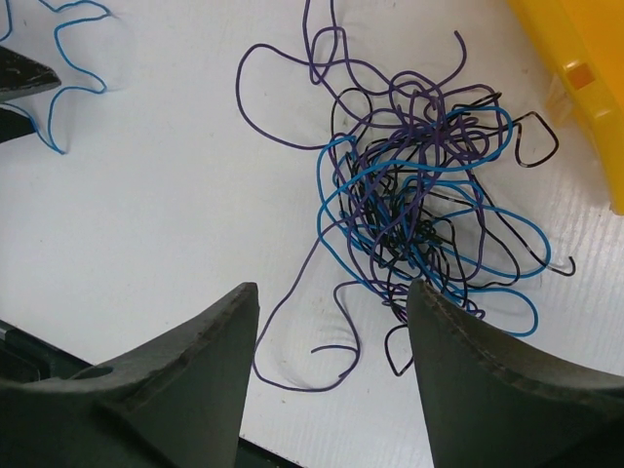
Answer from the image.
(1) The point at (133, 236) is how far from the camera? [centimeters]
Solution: around 34 cm
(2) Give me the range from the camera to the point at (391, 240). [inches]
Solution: around 9 in
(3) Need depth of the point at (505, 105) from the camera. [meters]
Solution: around 0.22 m
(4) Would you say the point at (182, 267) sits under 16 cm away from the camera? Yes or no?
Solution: no
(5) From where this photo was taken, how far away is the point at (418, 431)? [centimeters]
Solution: around 25 cm
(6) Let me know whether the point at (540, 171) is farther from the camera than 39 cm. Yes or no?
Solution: no
